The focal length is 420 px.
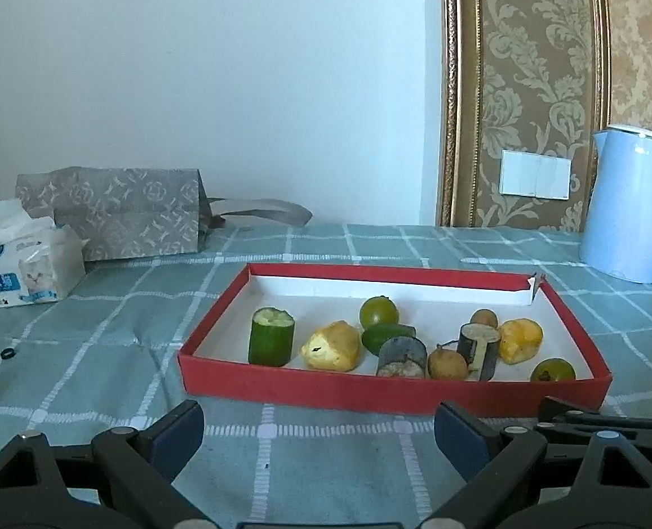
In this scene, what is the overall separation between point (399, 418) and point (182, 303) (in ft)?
0.877

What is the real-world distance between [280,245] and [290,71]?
396mm

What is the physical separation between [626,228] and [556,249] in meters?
0.136

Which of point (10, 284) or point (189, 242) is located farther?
point (189, 242)

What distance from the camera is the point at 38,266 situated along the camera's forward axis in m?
0.408

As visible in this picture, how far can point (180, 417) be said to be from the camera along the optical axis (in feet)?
0.377

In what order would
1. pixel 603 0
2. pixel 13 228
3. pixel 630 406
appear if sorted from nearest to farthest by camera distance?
pixel 630 406, pixel 13 228, pixel 603 0

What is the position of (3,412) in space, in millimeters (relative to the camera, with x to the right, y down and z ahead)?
(-256, 109, 245)

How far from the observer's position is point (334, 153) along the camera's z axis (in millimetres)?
843

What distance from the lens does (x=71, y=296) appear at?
44.7 cm

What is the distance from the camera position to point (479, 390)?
0.252m

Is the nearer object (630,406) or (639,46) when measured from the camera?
(630,406)

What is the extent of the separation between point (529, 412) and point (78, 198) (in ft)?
1.933

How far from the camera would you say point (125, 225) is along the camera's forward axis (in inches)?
21.27

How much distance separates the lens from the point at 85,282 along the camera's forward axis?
1.588 ft

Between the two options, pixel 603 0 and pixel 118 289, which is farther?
pixel 603 0

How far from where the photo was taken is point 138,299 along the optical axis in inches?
17.34

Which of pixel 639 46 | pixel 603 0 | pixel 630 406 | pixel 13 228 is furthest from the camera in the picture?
pixel 639 46

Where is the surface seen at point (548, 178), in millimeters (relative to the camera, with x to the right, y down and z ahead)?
(468, -191, 794)

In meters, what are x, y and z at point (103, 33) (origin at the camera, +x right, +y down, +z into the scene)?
(-0.464, -0.506, 0.711)

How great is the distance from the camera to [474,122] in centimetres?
74.4

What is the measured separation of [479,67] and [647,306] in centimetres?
52.5

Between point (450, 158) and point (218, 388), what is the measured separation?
63.9 cm
